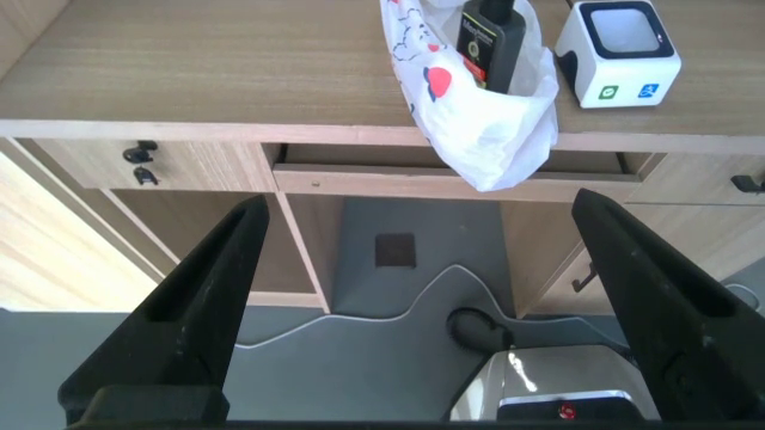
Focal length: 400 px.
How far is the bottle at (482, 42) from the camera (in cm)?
40.6
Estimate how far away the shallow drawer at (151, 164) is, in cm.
54.0
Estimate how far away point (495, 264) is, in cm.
108.6
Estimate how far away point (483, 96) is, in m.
0.31
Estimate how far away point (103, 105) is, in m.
0.46
